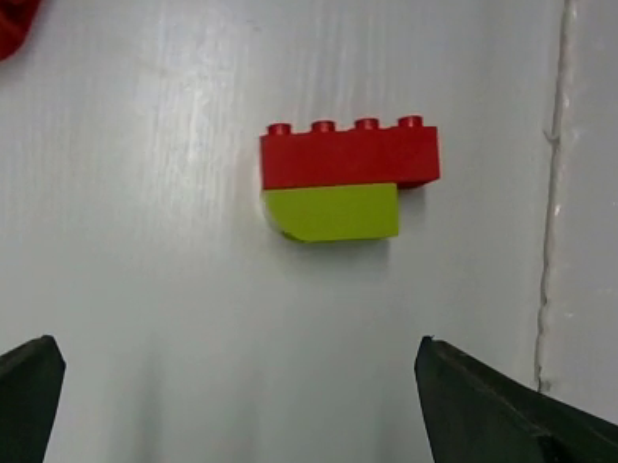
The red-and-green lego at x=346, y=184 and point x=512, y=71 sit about 9.1 cm from each other.
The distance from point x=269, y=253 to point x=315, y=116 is 5.7 cm.
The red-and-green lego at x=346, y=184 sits 22.0 cm from the camera.
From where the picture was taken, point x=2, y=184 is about 23.8 cm away.
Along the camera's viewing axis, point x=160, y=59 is 24.6 cm out.
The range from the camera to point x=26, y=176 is 23.9 cm.
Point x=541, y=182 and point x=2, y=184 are 21.5 cm apart.
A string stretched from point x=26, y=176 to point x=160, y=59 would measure 7.0 cm.
